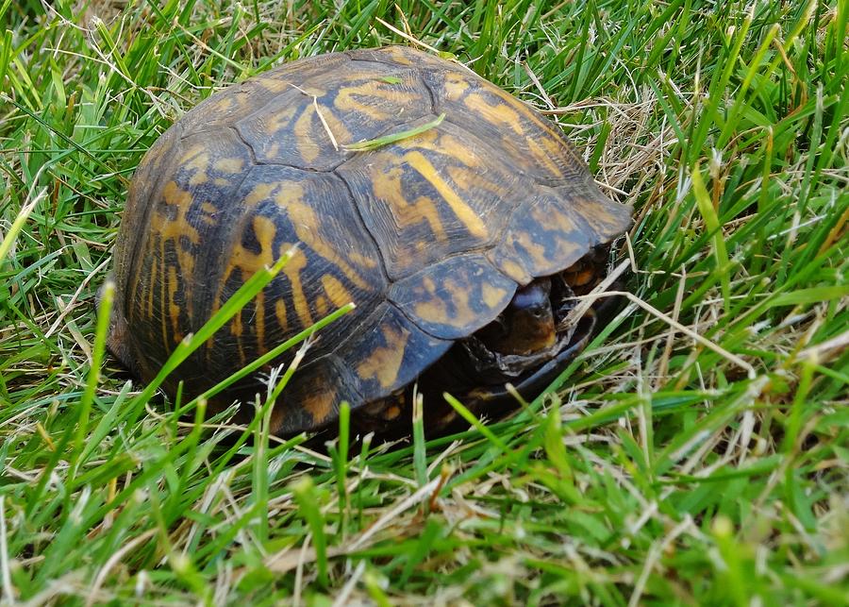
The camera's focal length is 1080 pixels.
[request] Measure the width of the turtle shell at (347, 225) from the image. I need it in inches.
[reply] 4.6 inches
